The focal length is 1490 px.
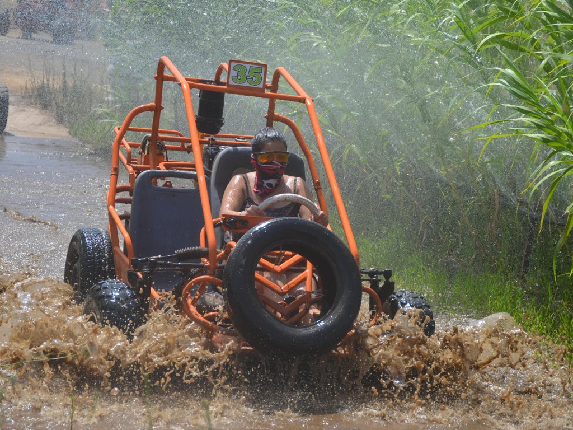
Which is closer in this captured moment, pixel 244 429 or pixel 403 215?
pixel 244 429

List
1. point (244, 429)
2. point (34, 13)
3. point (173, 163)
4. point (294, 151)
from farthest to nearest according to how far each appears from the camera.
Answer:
point (34, 13), point (294, 151), point (173, 163), point (244, 429)

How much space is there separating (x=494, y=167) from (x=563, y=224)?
1167mm

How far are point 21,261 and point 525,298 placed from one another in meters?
4.84

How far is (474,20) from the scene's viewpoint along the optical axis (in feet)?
31.9

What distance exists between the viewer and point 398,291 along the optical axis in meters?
7.98

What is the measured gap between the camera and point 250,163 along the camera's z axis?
28.6ft

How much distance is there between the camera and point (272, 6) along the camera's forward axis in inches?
723

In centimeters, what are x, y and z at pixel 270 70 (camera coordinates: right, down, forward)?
(-16, -148, 1529)

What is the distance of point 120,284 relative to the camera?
298 inches

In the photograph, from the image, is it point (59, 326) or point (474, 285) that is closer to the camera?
point (59, 326)

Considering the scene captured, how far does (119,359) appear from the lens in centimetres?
677

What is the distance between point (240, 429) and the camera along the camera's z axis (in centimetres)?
596

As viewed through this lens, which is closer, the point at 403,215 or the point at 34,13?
the point at 403,215

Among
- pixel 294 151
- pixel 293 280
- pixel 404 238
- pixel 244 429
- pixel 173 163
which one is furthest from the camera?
pixel 294 151

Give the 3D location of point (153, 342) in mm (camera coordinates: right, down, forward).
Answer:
(-605, 582, 6797)

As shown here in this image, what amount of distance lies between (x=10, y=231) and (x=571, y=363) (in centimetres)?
805

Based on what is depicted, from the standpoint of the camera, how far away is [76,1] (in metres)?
49.5

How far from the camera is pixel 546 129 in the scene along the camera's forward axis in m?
7.29

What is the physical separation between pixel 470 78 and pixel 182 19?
30.8 ft

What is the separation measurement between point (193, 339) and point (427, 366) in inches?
44.7

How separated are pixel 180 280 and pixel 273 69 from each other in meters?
6.54

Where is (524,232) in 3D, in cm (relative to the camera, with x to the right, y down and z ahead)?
(166, 12, 1042)
